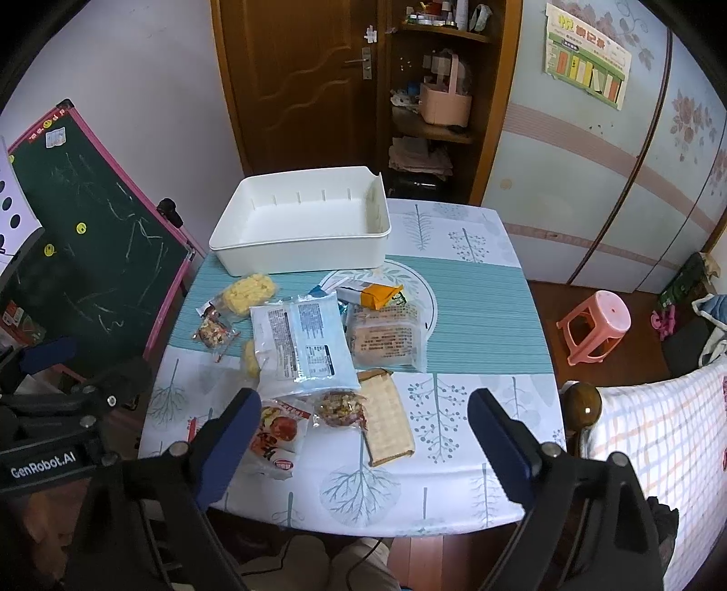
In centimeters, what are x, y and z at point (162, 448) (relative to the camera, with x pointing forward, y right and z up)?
(30.3, -30.7, -20.7)

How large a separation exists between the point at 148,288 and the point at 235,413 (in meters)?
0.707

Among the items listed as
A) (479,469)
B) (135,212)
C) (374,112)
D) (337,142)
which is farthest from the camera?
(337,142)

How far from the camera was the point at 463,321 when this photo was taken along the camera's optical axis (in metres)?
0.428

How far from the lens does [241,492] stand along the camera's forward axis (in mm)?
282

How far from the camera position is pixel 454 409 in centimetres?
34.9

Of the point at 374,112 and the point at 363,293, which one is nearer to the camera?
the point at 363,293

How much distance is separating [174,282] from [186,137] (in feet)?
2.650

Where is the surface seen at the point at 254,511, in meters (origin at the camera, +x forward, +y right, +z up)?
(0.268, -0.141, -0.253)

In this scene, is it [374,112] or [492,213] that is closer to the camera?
[492,213]

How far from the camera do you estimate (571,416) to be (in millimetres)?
444

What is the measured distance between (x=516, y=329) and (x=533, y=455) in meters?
0.406

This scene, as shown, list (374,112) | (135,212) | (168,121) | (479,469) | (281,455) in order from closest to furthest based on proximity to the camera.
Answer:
(281,455) → (479,469) → (135,212) → (168,121) → (374,112)

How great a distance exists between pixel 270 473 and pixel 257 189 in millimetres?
570

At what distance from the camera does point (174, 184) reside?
0.906 m

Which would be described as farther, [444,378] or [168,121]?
[168,121]

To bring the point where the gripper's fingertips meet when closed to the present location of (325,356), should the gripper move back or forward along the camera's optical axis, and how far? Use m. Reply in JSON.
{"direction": "forward", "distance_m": 0.215}

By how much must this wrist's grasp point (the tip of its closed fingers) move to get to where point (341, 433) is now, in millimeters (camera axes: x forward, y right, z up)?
(206, -31, -119)

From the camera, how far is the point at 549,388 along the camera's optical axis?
35.6cm

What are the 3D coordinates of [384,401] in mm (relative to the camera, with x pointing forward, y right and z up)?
(344, 25, -113)

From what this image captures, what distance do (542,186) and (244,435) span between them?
122.3 cm

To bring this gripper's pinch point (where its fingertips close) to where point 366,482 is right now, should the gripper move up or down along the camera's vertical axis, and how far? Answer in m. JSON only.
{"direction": "down", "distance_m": 0.172}

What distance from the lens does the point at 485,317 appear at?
432mm

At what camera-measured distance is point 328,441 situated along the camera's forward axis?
32.9 centimetres

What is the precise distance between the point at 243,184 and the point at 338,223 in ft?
0.785

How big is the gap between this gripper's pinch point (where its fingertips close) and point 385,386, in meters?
0.235

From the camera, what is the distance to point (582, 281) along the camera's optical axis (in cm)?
128.9
